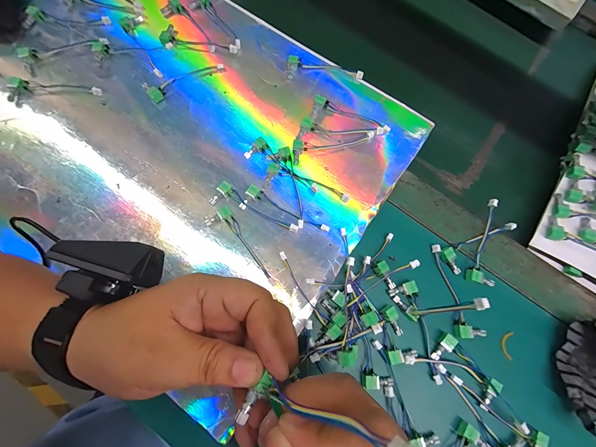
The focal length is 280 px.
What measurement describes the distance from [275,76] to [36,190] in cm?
28.4

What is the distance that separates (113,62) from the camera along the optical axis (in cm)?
32.9

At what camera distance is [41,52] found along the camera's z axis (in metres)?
0.319

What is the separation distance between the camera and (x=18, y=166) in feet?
0.935

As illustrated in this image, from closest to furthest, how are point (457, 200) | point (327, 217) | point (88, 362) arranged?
point (88, 362) → point (327, 217) → point (457, 200)

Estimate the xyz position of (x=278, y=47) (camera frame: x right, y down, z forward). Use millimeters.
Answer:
(-25, -222, 348)

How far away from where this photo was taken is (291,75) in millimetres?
338

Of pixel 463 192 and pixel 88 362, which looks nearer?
pixel 88 362

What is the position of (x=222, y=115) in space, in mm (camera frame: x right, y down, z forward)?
(-88, -125, 320)

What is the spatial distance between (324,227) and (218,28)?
0.295 meters

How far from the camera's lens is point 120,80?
1.063ft

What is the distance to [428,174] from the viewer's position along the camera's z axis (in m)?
0.335

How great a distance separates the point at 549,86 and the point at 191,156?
0.506 m

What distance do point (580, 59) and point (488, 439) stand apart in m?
0.537

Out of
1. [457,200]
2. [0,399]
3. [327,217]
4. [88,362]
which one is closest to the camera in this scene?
[88,362]

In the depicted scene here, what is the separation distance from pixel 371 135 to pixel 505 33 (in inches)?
13.29

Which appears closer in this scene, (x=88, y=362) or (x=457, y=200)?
(x=88, y=362)

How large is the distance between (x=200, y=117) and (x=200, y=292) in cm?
23.4

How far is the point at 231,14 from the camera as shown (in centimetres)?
36.0

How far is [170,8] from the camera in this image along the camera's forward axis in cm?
34.8

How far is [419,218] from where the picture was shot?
300 millimetres

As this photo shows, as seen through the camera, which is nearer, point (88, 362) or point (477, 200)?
point (88, 362)

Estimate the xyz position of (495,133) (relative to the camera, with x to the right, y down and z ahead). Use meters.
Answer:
(0.256, -0.117, 0.357)
